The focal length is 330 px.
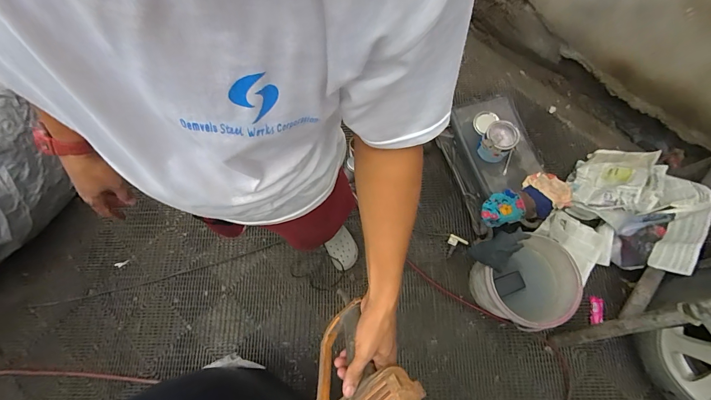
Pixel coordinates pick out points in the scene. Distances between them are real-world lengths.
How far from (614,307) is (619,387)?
0.277 meters

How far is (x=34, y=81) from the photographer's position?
0.255 meters

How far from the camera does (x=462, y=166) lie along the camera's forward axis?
1294mm

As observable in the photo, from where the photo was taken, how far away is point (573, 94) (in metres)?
1.819

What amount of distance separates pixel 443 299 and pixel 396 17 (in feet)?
4.206

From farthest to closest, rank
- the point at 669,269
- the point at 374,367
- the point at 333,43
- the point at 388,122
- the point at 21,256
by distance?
the point at 21,256 → the point at 669,269 → the point at 374,367 → the point at 388,122 → the point at 333,43

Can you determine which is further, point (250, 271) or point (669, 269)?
point (250, 271)

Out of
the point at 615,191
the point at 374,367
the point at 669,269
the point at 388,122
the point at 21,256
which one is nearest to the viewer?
the point at 388,122

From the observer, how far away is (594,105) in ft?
5.735

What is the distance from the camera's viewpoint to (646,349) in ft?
3.784

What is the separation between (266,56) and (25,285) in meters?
1.828

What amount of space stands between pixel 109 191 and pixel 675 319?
4.480 ft

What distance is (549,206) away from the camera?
3.667 feet

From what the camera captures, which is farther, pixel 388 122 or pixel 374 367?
pixel 374 367

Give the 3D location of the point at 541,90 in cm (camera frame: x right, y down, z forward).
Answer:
(88.6, -52.3, 158.0)

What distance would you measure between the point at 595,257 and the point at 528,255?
336mm

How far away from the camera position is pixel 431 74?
0.311m

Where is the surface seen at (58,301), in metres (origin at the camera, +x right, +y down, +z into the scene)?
(-1.235, 0.423, 1.380)

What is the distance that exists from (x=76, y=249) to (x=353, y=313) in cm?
149.2

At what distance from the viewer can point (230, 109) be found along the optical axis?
26.7 cm

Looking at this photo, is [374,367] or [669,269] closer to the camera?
[374,367]

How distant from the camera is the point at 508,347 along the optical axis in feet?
4.171

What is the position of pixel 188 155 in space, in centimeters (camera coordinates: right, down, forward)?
(-16.8, -4.5, 33.4)
